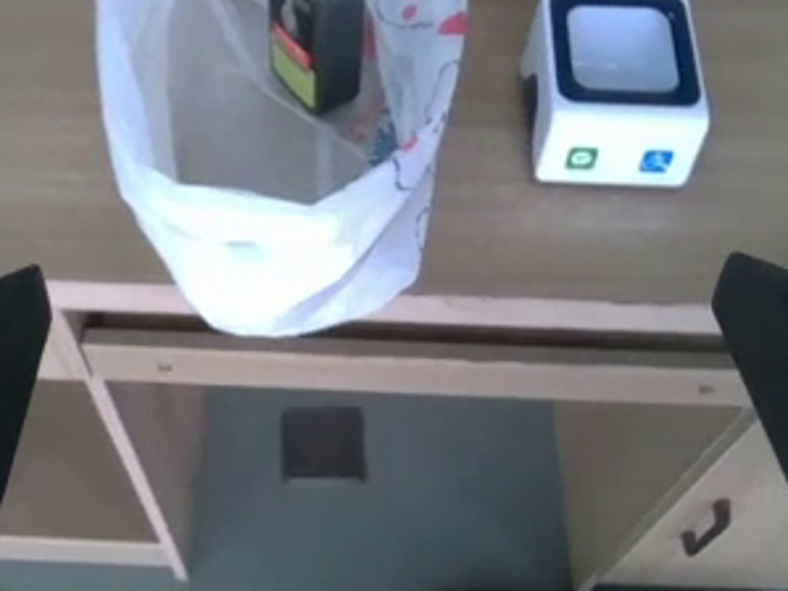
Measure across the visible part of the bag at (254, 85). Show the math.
True size ≈ 19.4 cm
Edges: (101, 85), (454, 85)
Size in the image = 454 - 101 = 353 px
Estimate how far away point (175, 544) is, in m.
1.04
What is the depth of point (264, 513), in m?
1.20
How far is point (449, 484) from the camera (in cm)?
121.7
